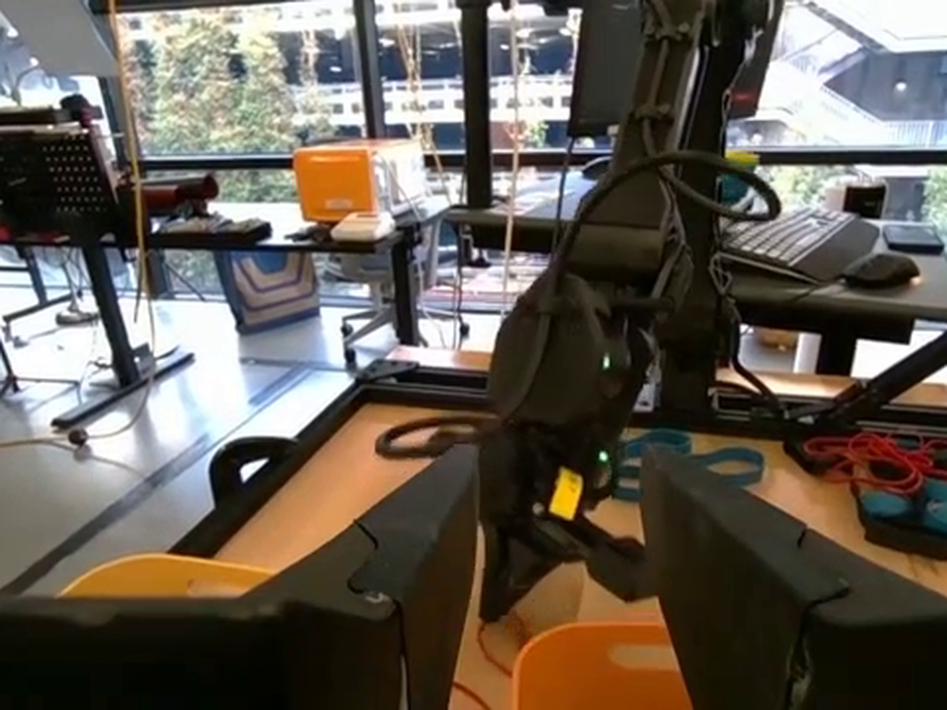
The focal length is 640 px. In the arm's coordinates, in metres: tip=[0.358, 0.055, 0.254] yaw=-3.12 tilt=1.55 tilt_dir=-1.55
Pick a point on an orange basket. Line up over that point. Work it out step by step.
Orange basket: at (600, 667)
Where the gripper would land: below the picture
Offset right in the picture ≈ 0.033 m
Offset up in the picture ≈ 0.159 m
Picture right, in the arm's axes = (cos(yaw), sin(yaw)) = (cos(-3.12), sin(-3.12)) = (-1.000, -0.022)
Picture up, in the arm's axes = (-sin(yaw), cos(yaw)) = (0.022, -1.000)
Move = offset right × picture right + offset up × picture up = 0.033 × (-1.000, -0.022) + 0.159 × (0.022, -1.000) = (-0.030, -0.160) m
New position = tip + move = (0.358, 0.055) + (-0.030, -0.160) = (0.328, -0.105) m
Distance to move = √((-0.030)² + (-0.160)²) = 0.163 m
Already lined up (within 0.02 m)? 0.163 ≥ 0.02, so no
